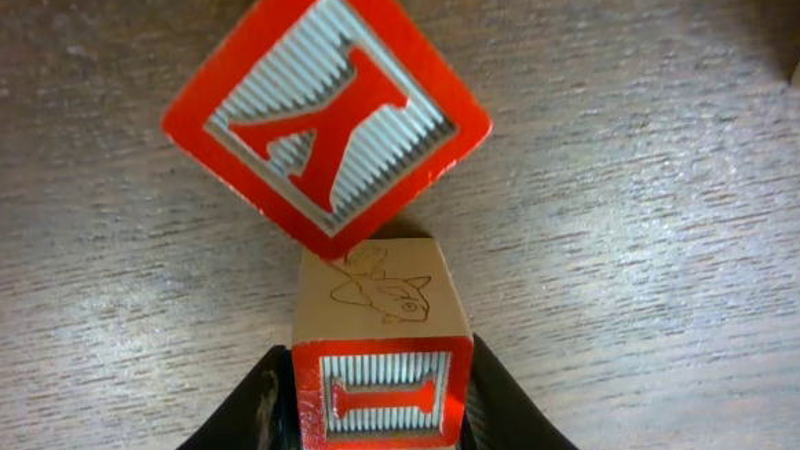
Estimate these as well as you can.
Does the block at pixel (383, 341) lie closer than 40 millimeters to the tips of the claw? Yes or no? Yes.
